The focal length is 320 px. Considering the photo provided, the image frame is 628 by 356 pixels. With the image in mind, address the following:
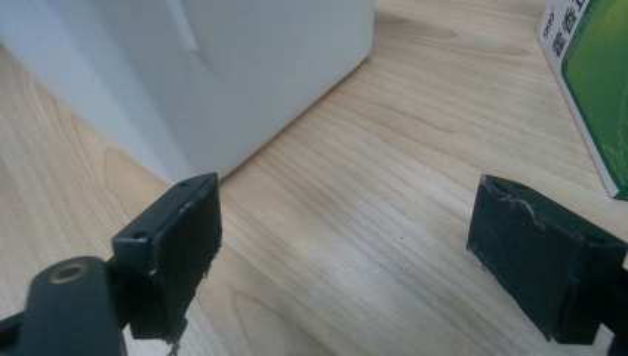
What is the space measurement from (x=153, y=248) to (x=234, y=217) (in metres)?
0.084

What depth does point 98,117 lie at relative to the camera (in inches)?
6.28

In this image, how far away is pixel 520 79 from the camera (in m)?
0.188

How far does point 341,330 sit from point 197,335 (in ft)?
0.167

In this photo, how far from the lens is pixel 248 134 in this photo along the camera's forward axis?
15.7cm

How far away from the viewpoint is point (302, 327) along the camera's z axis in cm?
11.2

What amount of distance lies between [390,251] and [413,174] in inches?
1.67

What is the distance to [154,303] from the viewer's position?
0.214ft

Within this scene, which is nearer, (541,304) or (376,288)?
(541,304)

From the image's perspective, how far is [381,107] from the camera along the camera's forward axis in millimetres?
186

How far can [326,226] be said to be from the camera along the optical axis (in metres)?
0.138

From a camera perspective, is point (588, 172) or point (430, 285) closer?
point (430, 285)

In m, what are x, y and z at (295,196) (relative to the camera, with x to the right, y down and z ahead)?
(-0.008, 0.009, 0.150)

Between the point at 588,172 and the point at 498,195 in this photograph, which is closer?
the point at 498,195

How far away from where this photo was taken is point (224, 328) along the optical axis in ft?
0.376

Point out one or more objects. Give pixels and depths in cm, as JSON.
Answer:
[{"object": "box", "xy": [591, 89], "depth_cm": 14.9}]

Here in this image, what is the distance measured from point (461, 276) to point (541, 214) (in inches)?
2.16

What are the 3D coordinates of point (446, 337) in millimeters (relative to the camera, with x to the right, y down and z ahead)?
(43, 52, 105)
